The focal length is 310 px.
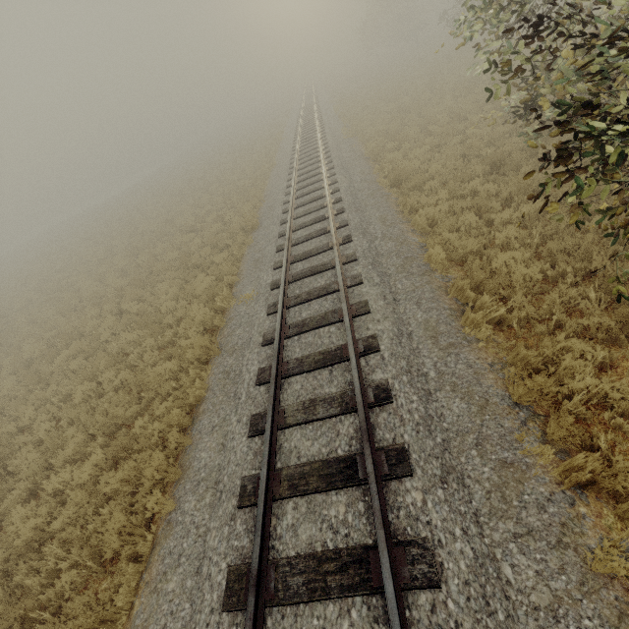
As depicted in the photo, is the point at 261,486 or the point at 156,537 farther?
the point at 156,537

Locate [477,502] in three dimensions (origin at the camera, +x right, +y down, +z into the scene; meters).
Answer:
(1.88, 2.18, 3.63)

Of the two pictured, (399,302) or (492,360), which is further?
(399,302)

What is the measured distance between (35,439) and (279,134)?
26479 millimetres

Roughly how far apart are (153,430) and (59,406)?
5.15 meters

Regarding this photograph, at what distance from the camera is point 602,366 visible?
15.4ft

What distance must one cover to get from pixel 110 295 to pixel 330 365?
13.3 metres

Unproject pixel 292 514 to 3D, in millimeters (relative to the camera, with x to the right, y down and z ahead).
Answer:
(-293, 2646, 4160)

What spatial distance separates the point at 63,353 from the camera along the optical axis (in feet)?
36.9

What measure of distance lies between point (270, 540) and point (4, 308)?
2678cm

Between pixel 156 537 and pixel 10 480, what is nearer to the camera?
pixel 156 537

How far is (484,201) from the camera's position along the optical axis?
814 centimetres

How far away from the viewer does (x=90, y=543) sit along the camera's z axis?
214 inches

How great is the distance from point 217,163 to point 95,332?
86.6 feet

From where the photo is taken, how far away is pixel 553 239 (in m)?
6.83

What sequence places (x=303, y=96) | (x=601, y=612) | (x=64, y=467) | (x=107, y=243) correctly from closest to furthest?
(x=601, y=612), (x=64, y=467), (x=107, y=243), (x=303, y=96)

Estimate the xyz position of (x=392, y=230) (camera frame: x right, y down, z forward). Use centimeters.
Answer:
(221, -237, 888)

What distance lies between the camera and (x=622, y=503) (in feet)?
11.4

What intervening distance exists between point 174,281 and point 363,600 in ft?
38.2

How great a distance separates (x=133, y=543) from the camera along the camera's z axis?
5.18 m

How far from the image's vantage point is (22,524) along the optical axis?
6148 millimetres

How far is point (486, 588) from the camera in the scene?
306cm

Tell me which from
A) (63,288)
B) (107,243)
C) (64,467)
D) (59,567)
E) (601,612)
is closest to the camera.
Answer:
(601,612)
